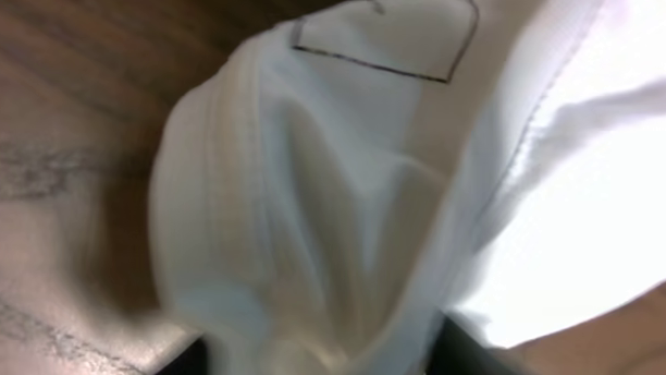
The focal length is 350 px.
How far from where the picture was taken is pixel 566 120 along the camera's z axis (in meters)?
0.085

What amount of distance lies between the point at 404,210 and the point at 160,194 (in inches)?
2.08

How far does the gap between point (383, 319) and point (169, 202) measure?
0.052m

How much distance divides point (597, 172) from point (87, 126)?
0.126 m

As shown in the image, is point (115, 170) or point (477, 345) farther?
point (115, 170)

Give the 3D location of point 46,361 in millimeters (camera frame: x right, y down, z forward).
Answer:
(-75, 45, 91)

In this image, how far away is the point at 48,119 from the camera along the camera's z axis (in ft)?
0.265

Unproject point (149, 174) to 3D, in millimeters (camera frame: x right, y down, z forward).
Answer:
(-47, -3, 91)

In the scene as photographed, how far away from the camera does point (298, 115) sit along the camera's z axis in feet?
0.244

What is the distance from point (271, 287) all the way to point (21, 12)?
0.261ft

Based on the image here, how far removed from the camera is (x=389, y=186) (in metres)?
0.078

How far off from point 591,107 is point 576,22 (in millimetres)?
22

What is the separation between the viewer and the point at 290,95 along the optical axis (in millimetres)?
74

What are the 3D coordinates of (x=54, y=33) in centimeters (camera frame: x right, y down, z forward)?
(-6.2, -3.4, 7.8)

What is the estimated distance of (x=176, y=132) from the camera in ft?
0.249

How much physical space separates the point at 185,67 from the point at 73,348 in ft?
0.261

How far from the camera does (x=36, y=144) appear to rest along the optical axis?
8.1 cm

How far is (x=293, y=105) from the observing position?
0.244 ft

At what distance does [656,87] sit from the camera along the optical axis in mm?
89

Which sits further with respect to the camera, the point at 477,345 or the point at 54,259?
the point at 54,259
